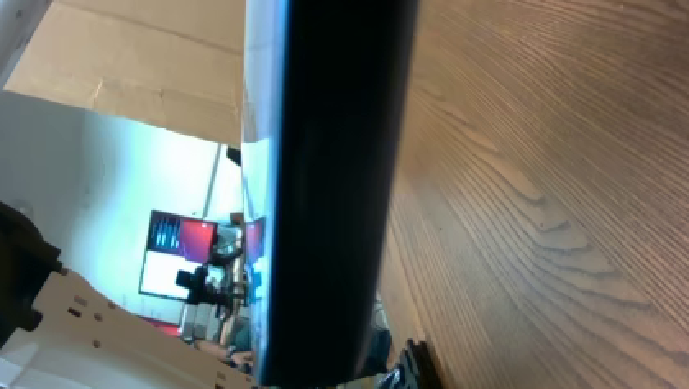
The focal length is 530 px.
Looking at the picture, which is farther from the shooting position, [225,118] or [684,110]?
[225,118]

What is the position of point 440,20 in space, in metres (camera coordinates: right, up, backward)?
(0.125, 0.229, -0.729)

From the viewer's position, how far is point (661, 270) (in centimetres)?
30.2

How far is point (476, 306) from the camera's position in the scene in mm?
469

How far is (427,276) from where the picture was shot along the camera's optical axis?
57.7 cm

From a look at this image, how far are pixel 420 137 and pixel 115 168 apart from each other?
328.4 cm

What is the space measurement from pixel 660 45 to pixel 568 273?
15.3cm

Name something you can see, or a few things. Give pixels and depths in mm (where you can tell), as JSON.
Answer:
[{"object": "table", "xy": [606, 178], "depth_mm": 362}, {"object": "phone", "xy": [333, 178]}]

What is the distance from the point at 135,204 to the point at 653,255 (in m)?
3.672

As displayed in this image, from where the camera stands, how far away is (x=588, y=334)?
0.340 metres

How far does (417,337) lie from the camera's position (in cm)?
56.2

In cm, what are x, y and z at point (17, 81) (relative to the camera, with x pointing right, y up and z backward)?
(-47.5, 16.5, -74.6)

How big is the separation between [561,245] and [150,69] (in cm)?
62.1

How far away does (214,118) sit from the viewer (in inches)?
31.95

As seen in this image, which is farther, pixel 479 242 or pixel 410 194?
pixel 410 194

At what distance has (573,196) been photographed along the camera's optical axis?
1.274 feet

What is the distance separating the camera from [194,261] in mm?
2313

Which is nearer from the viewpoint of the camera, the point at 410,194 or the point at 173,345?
the point at 173,345
